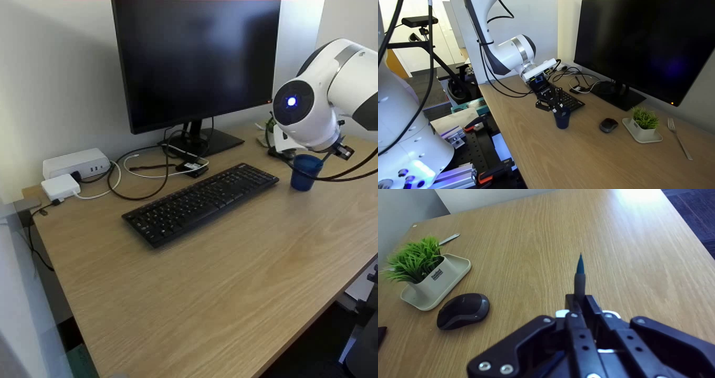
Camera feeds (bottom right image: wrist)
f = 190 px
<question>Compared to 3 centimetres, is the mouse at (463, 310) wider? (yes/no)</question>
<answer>yes</answer>
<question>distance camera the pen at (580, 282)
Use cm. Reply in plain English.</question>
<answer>Looks like 15.6 centimetres.</answer>
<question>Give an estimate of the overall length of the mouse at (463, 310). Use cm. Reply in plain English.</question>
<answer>I'd put the mouse at (463, 310) at 9.3 centimetres.</answer>
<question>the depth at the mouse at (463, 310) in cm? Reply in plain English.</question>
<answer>Close to 31.8 centimetres.</answer>
